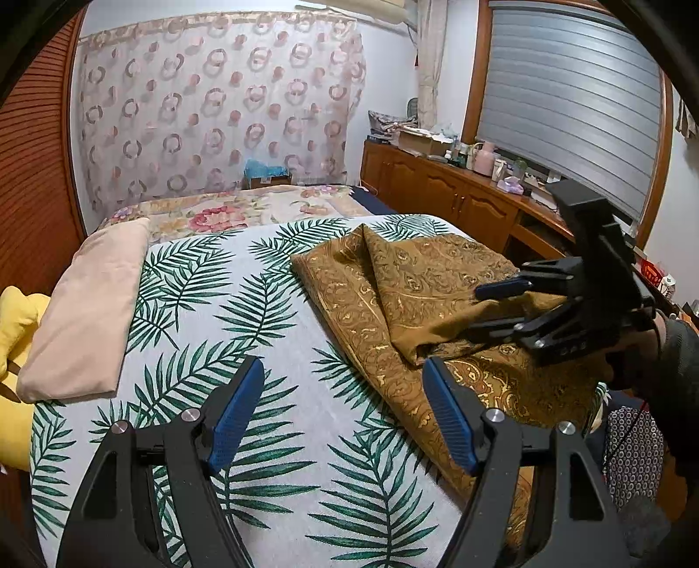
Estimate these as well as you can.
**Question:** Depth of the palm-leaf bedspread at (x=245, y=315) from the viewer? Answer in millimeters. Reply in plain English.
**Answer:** I'd say 233mm.

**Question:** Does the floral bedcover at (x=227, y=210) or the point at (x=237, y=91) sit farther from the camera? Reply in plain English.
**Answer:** The point at (x=237, y=91) sits farther back.

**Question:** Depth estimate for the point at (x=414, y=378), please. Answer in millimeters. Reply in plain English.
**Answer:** I'd say 181mm.

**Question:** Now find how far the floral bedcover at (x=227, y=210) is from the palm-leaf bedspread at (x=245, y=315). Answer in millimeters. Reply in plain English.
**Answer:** About 985mm.

